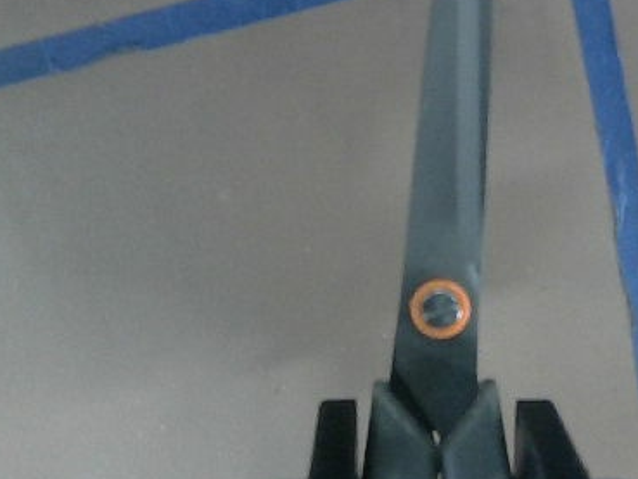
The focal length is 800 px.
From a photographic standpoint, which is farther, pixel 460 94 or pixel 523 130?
pixel 523 130

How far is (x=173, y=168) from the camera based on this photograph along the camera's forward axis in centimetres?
22.9

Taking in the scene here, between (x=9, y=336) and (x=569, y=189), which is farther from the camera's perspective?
(x=9, y=336)

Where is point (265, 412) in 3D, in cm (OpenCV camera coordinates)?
(-1.6, 5.2, 24.5)

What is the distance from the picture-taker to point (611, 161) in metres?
0.215

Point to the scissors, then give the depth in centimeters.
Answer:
(448, 239), 14.5 centimeters

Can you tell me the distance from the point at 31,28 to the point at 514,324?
0.157 metres

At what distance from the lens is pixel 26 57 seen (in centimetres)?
22.3

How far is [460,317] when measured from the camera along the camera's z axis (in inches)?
5.68

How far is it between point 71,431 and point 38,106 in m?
0.099

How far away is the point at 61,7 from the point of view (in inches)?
8.65

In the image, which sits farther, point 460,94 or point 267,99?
point 267,99

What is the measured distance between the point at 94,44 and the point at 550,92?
0.407 ft

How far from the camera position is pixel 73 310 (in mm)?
240

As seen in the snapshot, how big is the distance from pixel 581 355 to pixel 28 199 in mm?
165

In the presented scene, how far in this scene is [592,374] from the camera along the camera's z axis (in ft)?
0.760

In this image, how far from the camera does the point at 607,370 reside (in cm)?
23.1

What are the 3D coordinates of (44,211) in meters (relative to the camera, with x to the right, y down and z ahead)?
(-0.077, -0.008, 0.232)
